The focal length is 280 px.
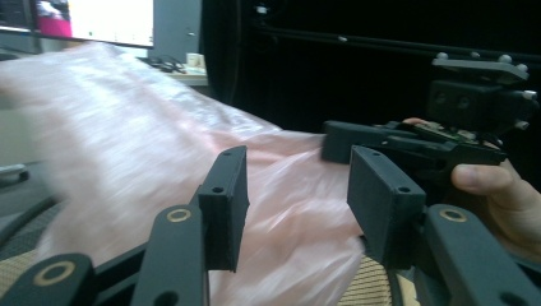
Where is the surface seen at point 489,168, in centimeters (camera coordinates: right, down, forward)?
(14.4, 1.0, 18.1)

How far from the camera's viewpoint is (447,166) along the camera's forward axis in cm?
17.7

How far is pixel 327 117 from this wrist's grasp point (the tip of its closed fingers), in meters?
1.284

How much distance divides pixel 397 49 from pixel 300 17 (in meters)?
0.524

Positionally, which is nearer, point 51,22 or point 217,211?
point 217,211

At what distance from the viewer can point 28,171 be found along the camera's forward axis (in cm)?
174.9

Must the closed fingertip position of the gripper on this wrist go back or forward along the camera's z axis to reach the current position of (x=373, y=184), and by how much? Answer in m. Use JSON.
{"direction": "back", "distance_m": 0.026}

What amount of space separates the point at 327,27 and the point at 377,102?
410mm

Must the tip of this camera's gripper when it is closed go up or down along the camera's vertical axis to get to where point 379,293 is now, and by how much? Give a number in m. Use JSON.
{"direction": "down", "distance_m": 0.242}

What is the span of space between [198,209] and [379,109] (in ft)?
3.962

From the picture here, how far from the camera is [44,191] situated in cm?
159.0

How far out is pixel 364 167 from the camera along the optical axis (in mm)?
95

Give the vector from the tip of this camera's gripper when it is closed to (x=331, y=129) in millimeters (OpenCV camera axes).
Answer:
(33, -24, 85)

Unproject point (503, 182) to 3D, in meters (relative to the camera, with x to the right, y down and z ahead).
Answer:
(0.154, 0.020, 0.182)

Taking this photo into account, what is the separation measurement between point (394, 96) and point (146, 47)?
1.540 meters

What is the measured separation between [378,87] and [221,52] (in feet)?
2.739

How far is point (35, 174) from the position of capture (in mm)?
1742

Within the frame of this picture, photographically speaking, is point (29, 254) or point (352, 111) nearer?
point (29, 254)

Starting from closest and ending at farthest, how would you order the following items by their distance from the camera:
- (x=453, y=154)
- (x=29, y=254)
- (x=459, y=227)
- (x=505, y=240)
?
1. (x=459, y=227)
2. (x=453, y=154)
3. (x=505, y=240)
4. (x=29, y=254)

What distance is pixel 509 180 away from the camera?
0.185m

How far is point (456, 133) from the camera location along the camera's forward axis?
0.652ft

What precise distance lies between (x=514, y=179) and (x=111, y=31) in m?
1.953

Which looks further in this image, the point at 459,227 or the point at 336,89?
the point at 336,89

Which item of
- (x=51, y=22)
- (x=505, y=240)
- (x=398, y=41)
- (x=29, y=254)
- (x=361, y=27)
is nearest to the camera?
(x=505, y=240)

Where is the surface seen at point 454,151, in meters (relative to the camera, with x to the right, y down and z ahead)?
(0.118, -0.001, 0.176)

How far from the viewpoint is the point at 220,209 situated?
74 mm

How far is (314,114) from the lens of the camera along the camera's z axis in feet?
4.612
